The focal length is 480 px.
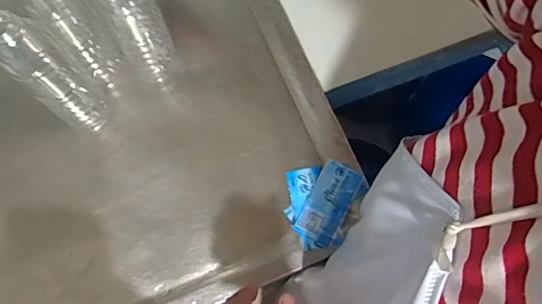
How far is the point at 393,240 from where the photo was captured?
344mm

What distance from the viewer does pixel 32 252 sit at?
22.83 inches

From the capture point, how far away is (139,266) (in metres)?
0.563

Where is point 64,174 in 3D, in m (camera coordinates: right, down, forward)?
(-0.259, 0.028, 0.601)

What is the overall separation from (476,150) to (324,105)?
33.3 centimetres

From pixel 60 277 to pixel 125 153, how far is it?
16.8 centimetres

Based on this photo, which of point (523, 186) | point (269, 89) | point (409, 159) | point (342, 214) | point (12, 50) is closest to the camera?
point (523, 186)

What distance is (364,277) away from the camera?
365 mm

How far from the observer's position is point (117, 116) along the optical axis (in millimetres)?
628

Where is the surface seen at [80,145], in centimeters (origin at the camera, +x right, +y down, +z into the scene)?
(-24.4, -0.8, 61.4)

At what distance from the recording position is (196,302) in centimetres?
54.7

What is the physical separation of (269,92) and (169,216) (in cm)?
20.4

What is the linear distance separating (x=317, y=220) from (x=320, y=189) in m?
0.039

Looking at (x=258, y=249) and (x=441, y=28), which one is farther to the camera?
(x=441, y=28)

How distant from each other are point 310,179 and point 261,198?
0.213 ft

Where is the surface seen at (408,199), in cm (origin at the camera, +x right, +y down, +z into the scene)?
(9.8, 3.4, 33.9)

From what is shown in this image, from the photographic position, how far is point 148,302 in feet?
1.798

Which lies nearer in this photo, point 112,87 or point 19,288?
point 19,288

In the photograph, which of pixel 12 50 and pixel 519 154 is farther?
pixel 12 50

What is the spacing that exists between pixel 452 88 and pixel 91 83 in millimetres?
709

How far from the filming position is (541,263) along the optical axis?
230 mm

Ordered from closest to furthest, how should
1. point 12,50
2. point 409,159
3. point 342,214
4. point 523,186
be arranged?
point 523,186
point 409,159
point 12,50
point 342,214

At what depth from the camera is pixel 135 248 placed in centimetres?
57.0
